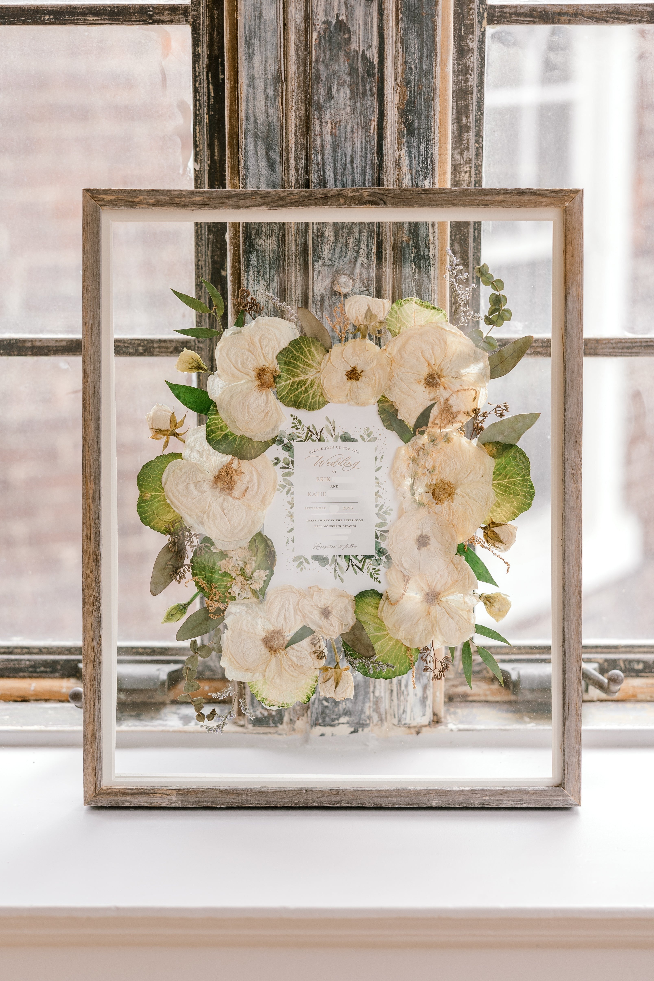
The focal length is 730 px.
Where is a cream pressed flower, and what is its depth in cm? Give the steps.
Pixel: (220, 491)
Edge pixels: (173, 460), (262, 523)
Span in pixels = √((262 − 173)² + (523 − 460)²) = 109 px
Physical span ≈ 9.5 cm
Distance from the camera = focal length × physical span / span in pixels = 730 × 9.5 / 109 = 63.6 cm
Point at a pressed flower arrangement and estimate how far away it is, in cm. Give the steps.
Pixel: (424, 478)
Edge pixels: (220, 729), (455, 262)
Span in pixels = √((455 − 220)² + (729 − 262)²) = 523 px
Physical span ≈ 45.7 cm
Distance from the camera = focal length × physical span / span in pixels = 730 × 45.7 / 523 = 63.8 cm
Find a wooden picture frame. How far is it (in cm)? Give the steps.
Pixel: (563, 488)
Edge pixels: (337, 193), (337, 802)
Span in pixels = 802 − 193 = 609 px
Physical span ≈ 53.9 cm
Distance from the camera = focal length × physical span / span in pixels = 730 × 53.9 / 609 = 64.6 cm
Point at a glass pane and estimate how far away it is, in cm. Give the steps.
Pixel: (580, 146)
Edge pixels: (548, 25), (628, 331)
Span in pixels = √((628 − 548)² + (331 − 25)²) = 316 px
Physical span ≈ 32.3 cm
Distance from the camera = focal length × physical span / span in pixels = 730 × 32.3 / 316 = 74.6 cm
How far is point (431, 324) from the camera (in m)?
0.63
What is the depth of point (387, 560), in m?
0.64
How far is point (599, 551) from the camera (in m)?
0.77
